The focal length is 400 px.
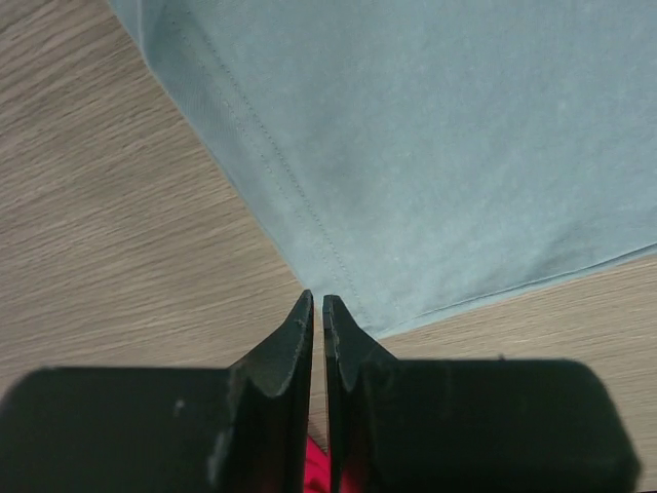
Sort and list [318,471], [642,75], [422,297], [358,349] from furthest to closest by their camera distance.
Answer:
[318,471]
[422,297]
[642,75]
[358,349]

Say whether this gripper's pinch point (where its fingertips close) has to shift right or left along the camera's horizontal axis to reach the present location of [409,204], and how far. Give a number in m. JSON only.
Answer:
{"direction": "right", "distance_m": 0.037}

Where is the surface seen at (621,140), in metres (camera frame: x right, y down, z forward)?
(0.110, -0.041, 0.150)

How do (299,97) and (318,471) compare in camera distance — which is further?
(318,471)

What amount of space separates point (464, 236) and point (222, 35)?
0.126 meters

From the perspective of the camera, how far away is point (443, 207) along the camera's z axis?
0.172m

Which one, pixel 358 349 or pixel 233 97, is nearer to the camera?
pixel 358 349

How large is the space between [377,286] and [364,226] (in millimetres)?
35

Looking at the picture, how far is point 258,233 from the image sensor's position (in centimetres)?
18.7

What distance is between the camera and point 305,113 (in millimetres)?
153

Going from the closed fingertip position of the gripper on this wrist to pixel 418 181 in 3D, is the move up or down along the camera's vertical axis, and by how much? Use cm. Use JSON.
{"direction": "up", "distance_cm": 4.6}

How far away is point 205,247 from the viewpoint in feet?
0.634

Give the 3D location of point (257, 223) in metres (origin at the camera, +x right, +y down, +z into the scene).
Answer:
(-0.033, -0.012, 0.183)

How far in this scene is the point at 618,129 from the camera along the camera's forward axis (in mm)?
148

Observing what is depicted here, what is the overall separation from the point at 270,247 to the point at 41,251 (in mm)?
118

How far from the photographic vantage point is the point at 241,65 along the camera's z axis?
0.145 m

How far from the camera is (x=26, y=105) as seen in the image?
0.519 ft

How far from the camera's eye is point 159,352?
24.1cm

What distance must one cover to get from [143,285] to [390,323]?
0.132m

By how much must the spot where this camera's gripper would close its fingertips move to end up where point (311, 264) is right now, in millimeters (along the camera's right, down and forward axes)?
(-5, -11, 46)

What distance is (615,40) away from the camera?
13.2 cm

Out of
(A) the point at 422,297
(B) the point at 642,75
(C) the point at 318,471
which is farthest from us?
(C) the point at 318,471

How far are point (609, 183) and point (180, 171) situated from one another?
0.579 ft

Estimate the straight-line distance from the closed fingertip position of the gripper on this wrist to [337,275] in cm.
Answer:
4.9

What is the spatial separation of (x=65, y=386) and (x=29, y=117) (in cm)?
17.5

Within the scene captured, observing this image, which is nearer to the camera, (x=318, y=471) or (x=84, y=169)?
(x=84, y=169)

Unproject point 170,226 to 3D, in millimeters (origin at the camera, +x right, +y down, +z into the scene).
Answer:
(-74, -10, 188)
